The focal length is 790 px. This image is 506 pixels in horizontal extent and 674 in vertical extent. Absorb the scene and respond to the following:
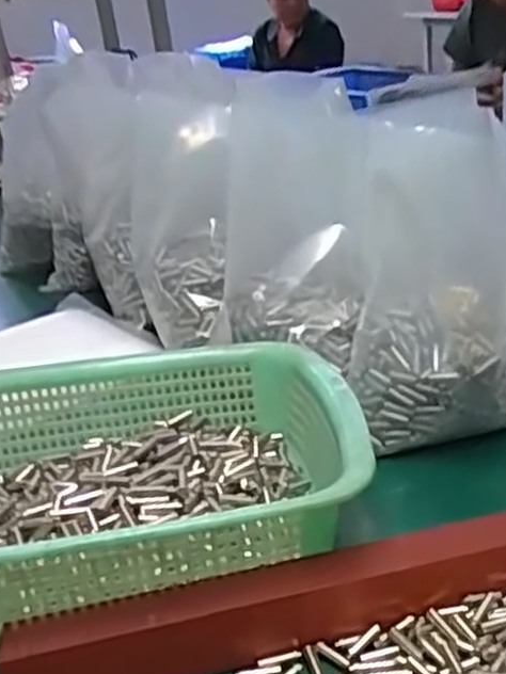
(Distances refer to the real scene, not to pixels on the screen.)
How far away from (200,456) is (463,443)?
18.7 cm

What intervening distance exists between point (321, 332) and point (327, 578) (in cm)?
24.3

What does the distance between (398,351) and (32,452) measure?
257 millimetres

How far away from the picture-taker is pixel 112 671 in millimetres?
365

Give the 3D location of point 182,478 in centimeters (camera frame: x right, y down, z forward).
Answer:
(-4.0, 8.3, 46.6)

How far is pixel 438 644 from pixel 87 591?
0.168 metres

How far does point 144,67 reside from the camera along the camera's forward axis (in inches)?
39.18

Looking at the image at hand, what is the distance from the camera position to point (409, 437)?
0.530 meters

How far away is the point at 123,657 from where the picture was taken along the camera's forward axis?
0.361 m

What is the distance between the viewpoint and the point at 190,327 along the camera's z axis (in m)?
0.701

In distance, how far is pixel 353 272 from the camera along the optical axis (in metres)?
0.645

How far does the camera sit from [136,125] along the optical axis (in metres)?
0.778

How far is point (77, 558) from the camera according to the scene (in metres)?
0.364

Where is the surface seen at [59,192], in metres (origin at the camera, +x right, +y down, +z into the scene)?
(-0.209, -0.157, 0.924)

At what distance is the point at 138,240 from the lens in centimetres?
79.4

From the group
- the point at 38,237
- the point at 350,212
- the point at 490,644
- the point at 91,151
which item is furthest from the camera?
the point at 38,237

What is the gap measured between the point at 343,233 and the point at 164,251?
0.187 meters

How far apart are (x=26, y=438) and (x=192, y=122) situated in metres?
0.324

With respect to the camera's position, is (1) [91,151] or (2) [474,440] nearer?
(2) [474,440]

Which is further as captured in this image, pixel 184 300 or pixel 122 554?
pixel 184 300

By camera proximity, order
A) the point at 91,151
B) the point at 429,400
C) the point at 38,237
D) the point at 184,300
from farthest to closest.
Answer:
the point at 38,237
the point at 91,151
the point at 184,300
the point at 429,400

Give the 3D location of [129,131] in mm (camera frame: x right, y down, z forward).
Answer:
(-113, -193, 787)

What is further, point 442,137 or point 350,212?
point 350,212
